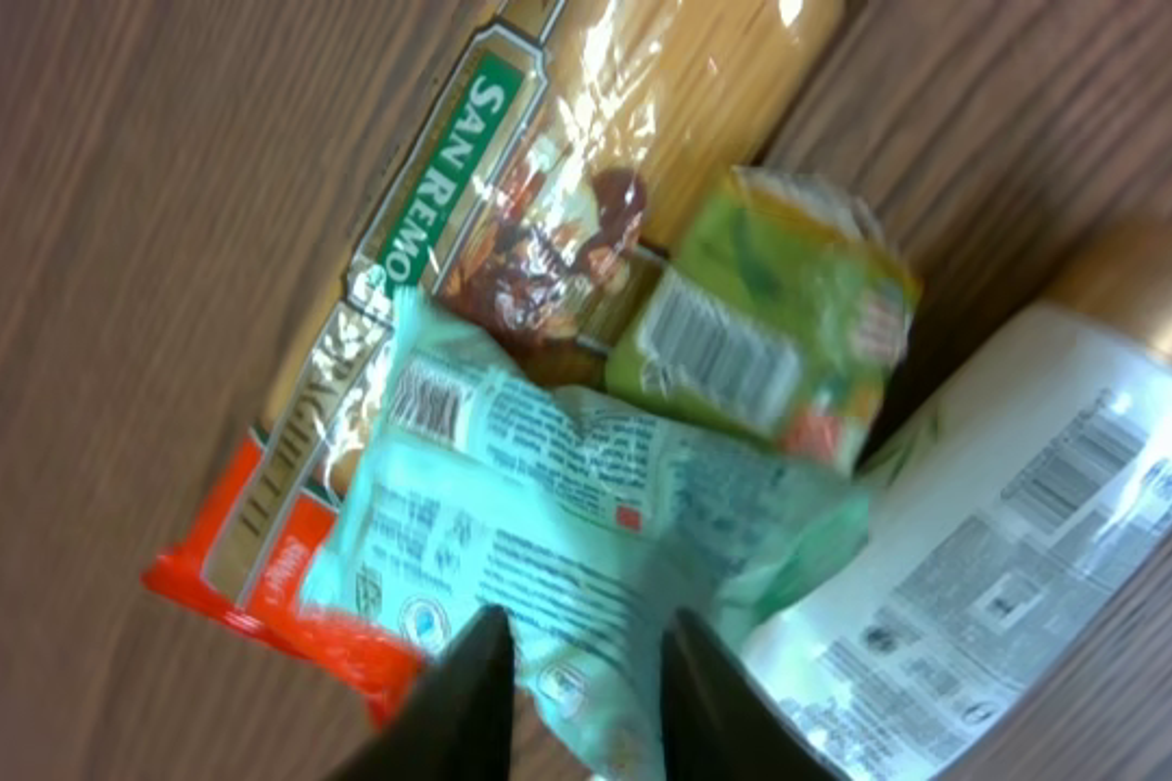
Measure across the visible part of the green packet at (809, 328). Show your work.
Real size: about 5.5 cm
Opposite edges: (673, 268), (893, 365)
Apparent size = sqrt((893 - 673)^2 + (365 - 268)^2) = 240 px
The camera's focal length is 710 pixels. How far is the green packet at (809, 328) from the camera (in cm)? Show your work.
Distance = focal length * real size / apparent size = 710 * 5.5 / 240 = 16.3 cm
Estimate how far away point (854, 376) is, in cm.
15.9
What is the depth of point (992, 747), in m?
0.201
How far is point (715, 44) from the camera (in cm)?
16.8
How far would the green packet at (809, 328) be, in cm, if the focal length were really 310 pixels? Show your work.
Distance = focal length * real size / apparent size = 310 * 5.5 / 240 = 7.1 cm
